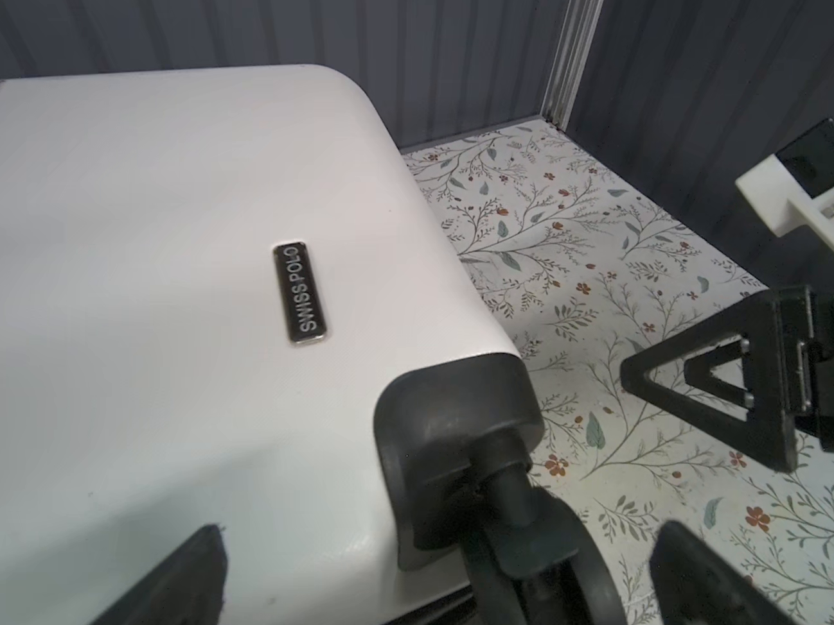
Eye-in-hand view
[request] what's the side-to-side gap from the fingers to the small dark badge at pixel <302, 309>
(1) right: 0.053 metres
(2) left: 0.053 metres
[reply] (2)
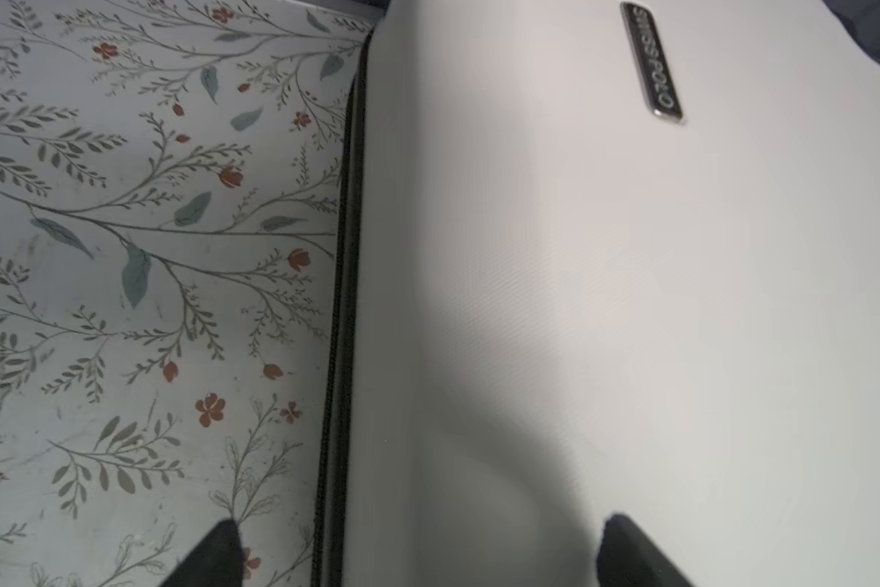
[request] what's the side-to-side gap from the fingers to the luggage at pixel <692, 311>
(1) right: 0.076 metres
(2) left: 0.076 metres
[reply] (1)
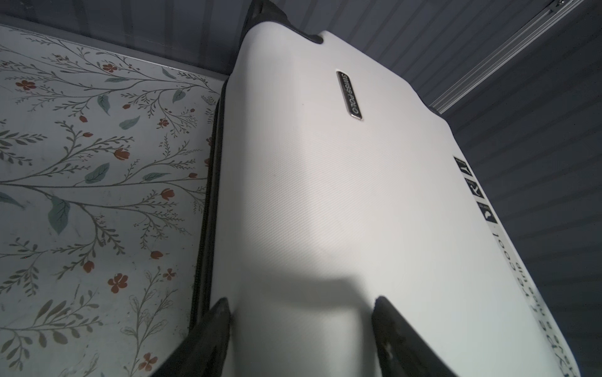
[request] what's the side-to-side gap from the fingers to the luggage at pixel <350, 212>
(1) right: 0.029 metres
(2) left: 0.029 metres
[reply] (1)
